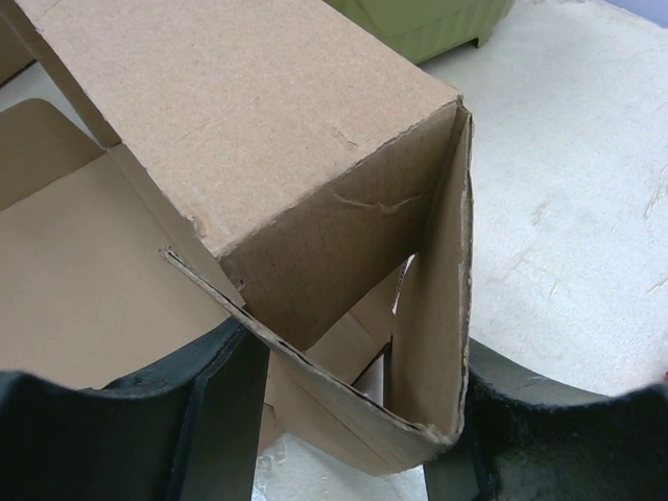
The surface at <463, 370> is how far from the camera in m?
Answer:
Approximately 0.078m.
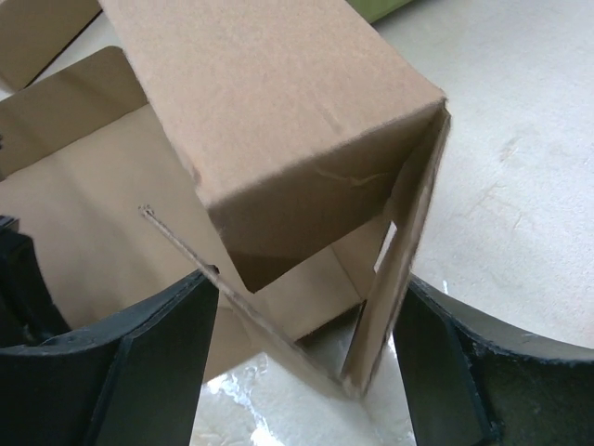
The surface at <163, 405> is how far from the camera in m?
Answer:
Approximately 0.092m.
